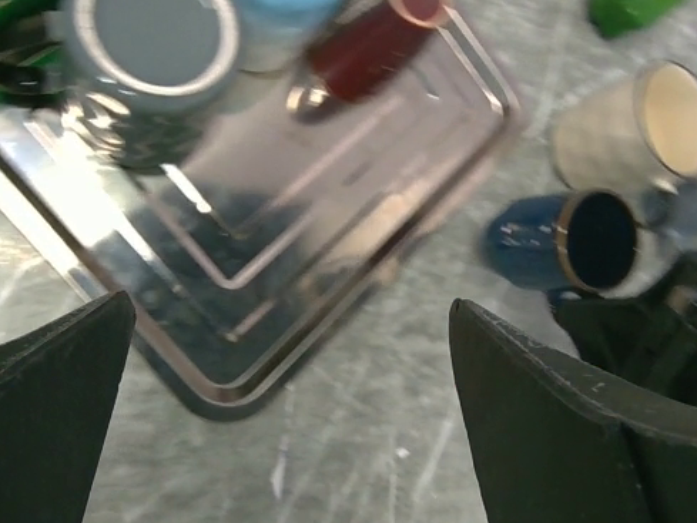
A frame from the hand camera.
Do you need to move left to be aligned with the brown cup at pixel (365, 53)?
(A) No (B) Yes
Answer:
(A)
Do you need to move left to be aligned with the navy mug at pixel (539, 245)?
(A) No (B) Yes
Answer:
(A)
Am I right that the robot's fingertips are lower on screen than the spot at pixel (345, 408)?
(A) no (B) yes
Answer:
(A)
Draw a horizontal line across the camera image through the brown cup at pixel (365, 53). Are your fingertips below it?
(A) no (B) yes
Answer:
(B)
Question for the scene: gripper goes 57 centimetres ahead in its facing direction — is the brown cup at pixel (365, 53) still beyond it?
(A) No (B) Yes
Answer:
(A)
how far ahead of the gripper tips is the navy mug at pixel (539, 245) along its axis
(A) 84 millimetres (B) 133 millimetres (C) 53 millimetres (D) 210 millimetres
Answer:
(B)
